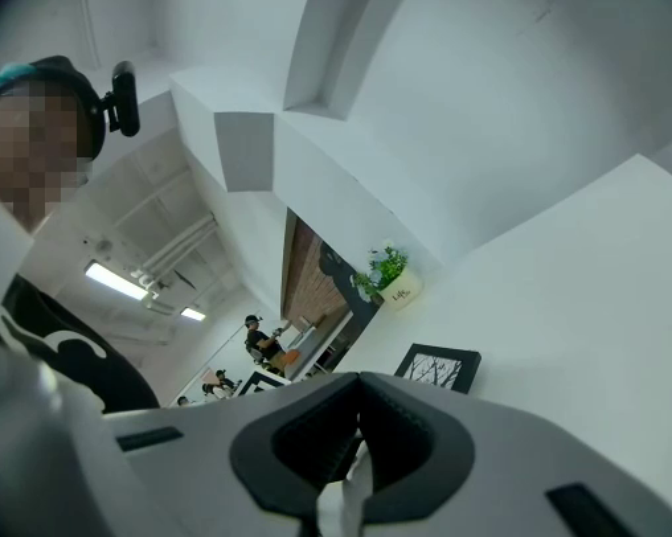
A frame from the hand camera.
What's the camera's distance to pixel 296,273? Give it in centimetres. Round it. about 205cm
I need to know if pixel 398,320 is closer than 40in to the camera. yes
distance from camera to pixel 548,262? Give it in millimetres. about 181mm
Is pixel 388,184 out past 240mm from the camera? yes
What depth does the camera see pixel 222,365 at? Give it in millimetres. about 4185mm
